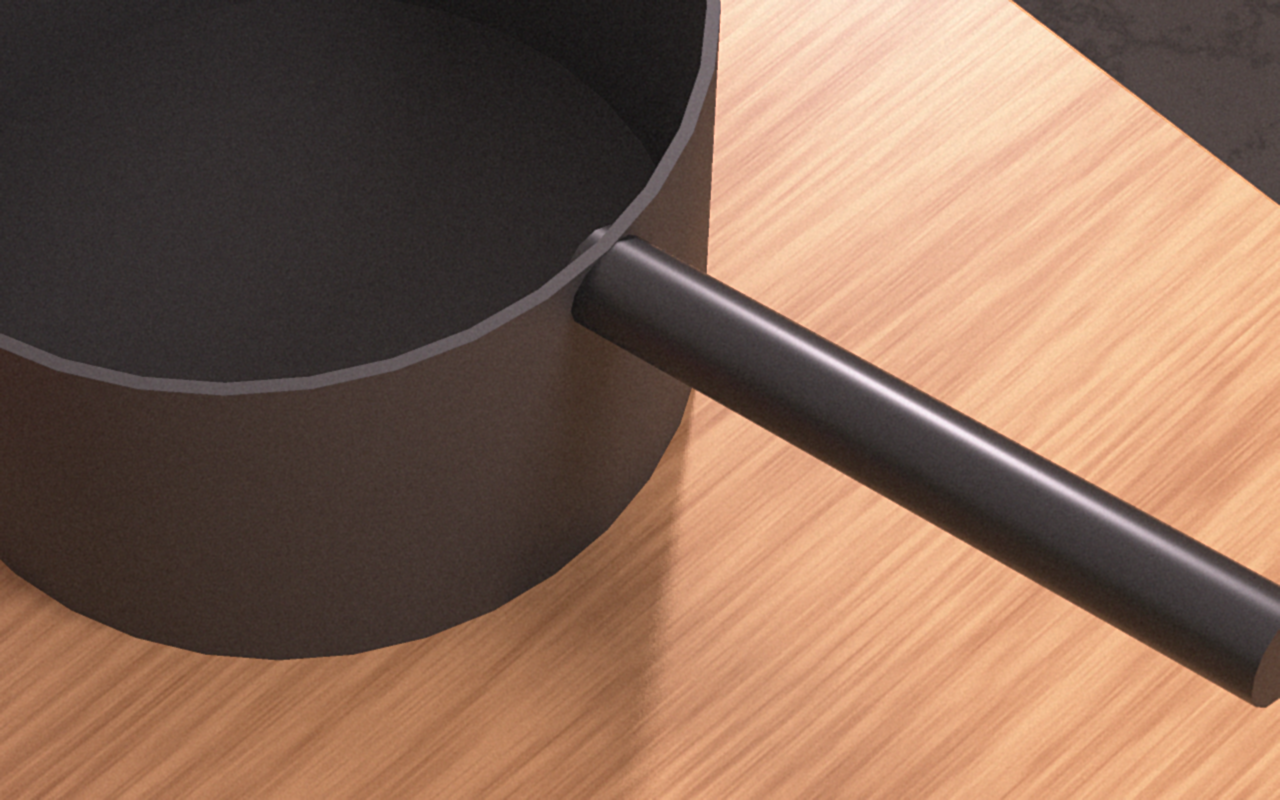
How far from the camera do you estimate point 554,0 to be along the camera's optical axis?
89.3 cm

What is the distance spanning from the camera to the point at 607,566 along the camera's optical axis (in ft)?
2.745

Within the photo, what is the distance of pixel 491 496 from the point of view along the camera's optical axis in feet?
2.584

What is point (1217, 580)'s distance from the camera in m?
0.668

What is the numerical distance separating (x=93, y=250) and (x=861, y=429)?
0.252 metres

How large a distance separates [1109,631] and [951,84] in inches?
6.30

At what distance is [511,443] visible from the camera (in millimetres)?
775

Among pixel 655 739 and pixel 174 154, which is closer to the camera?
pixel 655 739

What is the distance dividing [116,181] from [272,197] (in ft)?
0.128

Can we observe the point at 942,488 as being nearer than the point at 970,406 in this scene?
Yes

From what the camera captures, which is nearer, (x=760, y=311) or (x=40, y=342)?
(x=760, y=311)

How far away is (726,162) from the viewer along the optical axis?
899 millimetres

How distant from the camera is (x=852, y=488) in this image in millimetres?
847

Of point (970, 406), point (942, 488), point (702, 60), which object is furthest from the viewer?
point (970, 406)

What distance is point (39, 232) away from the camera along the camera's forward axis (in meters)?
0.885

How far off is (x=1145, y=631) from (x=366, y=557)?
191 mm

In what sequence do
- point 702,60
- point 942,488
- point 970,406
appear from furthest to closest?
point 970,406, point 702,60, point 942,488

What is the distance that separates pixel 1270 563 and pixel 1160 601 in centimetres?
17.2

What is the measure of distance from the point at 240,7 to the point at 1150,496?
264mm

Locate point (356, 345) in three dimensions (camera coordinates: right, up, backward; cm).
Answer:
(-6.8, 1.3, -86.6)

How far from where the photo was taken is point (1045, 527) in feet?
2.246

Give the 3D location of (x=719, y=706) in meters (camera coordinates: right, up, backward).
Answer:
(0.018, -0.069, -0.817)

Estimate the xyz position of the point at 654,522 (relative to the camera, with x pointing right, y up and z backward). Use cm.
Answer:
(0.3, -2.8, -84.3)
